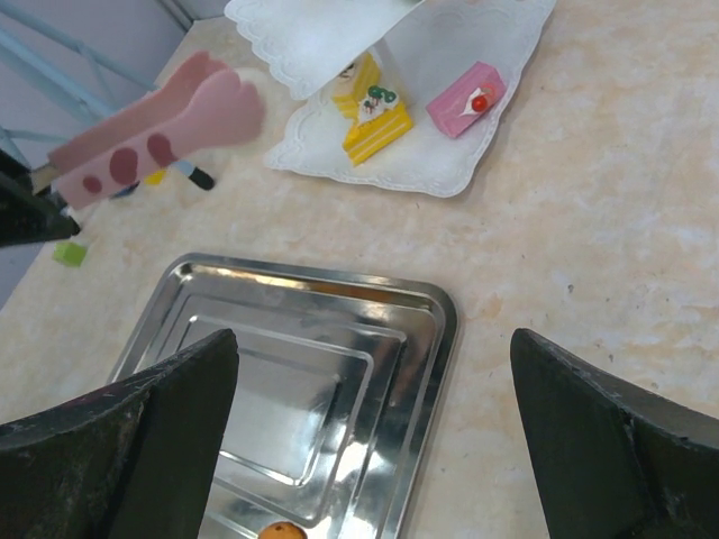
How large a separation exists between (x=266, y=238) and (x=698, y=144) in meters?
0.390

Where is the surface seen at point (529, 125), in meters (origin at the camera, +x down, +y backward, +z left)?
(-0.128, -0.423, -0.151)

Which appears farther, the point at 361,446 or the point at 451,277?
the point at 451,277

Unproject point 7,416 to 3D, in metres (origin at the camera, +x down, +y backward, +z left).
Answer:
(0.169, -0.575, 0.405)

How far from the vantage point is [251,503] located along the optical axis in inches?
14.75

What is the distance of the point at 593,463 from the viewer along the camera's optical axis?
0.293 feet

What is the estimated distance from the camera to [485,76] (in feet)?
1.381

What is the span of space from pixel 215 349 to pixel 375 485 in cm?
24.8

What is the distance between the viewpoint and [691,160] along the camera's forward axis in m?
0.339

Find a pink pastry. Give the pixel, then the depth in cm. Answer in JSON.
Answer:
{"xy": [464, 99], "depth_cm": 42.6}

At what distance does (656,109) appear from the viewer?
37.1 cm

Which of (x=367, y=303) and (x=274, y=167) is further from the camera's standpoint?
(x=274, y=167)

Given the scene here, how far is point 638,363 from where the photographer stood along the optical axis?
29.4 cm

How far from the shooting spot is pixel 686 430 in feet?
0.235

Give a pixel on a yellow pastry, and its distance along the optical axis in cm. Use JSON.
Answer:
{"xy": [376, 118], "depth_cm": 46.6}

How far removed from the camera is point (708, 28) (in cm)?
38.4

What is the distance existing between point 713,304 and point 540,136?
19.5 cm

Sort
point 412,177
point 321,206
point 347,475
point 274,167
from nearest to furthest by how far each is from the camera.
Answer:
point 347,475 < point 412,177 < point 321,206 < point 274,167

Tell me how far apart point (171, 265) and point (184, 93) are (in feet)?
0.967
